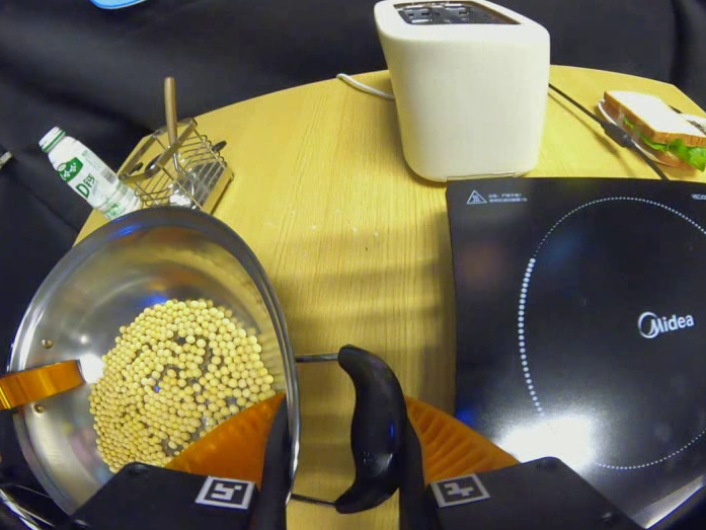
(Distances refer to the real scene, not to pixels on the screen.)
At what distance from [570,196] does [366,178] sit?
19.6 cm

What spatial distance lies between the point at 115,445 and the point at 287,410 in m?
0.190

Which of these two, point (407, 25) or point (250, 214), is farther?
point (250, 214)

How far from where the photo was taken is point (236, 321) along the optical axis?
0.693 feet

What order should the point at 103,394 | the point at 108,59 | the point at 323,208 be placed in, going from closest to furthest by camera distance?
the point at 103,394 < the point at 323,208 < the point at 108,59

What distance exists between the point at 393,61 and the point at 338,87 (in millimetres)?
306

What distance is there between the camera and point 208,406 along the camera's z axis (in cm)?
18.3

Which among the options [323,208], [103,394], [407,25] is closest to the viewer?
[407,25]

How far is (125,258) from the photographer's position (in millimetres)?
210

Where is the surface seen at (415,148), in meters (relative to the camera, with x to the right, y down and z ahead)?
(0.054, -0.111, 0.257)

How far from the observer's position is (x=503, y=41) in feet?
0.484

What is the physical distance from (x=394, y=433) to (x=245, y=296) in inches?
5.32

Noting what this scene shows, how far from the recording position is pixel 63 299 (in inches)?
7.56

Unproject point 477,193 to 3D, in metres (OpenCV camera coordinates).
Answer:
(0.084, -0.054, 0.204)

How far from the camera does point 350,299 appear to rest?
248 mm

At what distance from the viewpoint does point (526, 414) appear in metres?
0.129

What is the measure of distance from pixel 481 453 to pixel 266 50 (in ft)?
2.244

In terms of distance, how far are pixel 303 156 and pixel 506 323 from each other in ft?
1.016

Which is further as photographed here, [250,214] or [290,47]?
[290,47]

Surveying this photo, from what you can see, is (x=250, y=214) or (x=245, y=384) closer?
(x=245, y=384)

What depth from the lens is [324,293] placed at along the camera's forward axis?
0.257 meters

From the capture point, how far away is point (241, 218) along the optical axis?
1.099 feet

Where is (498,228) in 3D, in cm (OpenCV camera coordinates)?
(9.0, -2.5, 18.6)
